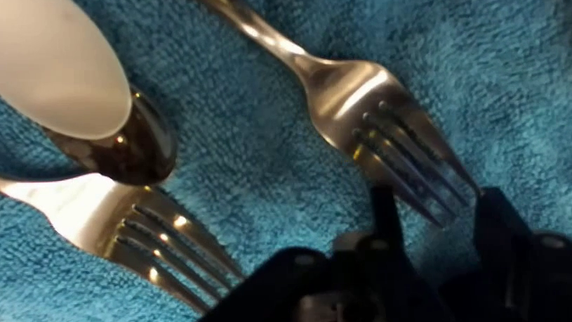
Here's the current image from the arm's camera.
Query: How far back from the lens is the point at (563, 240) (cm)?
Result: 12.1 cm.
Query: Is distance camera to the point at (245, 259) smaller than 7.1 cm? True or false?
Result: false
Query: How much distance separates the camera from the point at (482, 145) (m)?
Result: It's about 0.168 m away.
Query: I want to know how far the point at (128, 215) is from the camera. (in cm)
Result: Its depth is about 16.6 cm.
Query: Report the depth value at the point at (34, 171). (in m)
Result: Close to 0.160 m.
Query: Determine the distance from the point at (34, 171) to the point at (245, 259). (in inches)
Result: Around 2.7 in, point to point.
